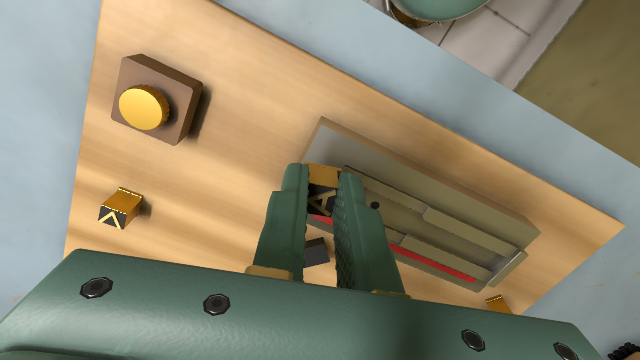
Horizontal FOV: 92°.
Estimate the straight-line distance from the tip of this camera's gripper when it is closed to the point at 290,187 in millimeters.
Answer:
31

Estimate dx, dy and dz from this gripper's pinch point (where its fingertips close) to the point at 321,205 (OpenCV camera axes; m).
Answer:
(0.000, 0.009, -0.007)

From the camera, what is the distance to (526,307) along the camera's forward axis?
0.29 meters

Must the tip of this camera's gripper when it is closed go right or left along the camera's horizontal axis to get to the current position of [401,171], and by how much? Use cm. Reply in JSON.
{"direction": "right", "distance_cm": 5.3}

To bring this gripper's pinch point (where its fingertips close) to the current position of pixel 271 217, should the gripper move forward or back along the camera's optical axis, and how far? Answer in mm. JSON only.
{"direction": "back", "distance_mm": 49}

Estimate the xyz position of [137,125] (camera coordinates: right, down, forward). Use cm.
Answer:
(-10.4, -3.1, 17.5)

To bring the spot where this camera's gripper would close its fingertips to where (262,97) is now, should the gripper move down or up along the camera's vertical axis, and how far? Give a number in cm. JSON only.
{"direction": "up", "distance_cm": 5.6}

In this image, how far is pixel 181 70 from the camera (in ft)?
0.62

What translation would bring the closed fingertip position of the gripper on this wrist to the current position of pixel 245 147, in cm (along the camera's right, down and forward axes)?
(-5.2, -2.5, 6.1)

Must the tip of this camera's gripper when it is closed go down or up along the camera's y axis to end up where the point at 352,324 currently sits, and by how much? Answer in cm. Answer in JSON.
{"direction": "down", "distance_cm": 2.5}

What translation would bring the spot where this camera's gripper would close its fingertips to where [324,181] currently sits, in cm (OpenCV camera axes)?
(0.2, -0.2, -0.7)

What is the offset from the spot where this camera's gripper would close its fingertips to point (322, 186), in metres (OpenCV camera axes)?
(0.001, 0.000, -0.011)

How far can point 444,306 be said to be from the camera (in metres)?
0.07

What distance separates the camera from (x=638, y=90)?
1.903ft

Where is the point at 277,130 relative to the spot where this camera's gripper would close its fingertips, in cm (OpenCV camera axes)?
(-2.9, -3.6, 5.5)

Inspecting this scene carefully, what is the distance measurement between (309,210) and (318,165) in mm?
25

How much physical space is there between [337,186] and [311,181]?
0.041 ft

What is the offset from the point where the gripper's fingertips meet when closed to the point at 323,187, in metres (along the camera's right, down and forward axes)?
(0.001, 0.001, -0.010)

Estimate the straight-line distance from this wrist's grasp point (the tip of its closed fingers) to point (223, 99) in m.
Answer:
0.10
